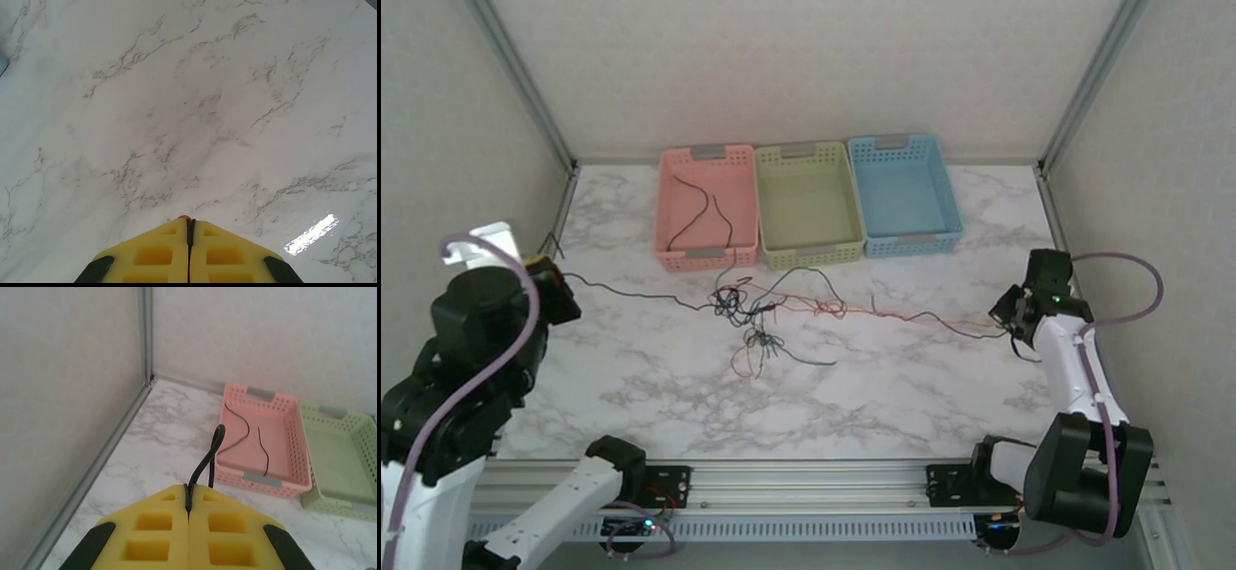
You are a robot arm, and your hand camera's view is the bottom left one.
1. Tell me if the pink basket at (263, 480) is farther away than the spot at (121, 447). (Y/N)
N
2. The spot at (354, 361) is it farther from camera than the green basket at (337, 503)? (Y/N)
Y
3. How much distance separates the camera from the spot at (289, 476)?
56.7 cm
4. How far back is the spot at (242, 373) relative to the spot at (353, 302), as seen by the camera?
21.4 cm
5. Check: the spot at (216, 354) nearer than 200 cm to camera? (Y/N)
Y
6. In the actual world, the spot at (353, 302) is how far from the green basket at (337, 503)?
42.9 cm
7. How far is the spot at (339, 374) from me, looking through this camera?
61.9 cm
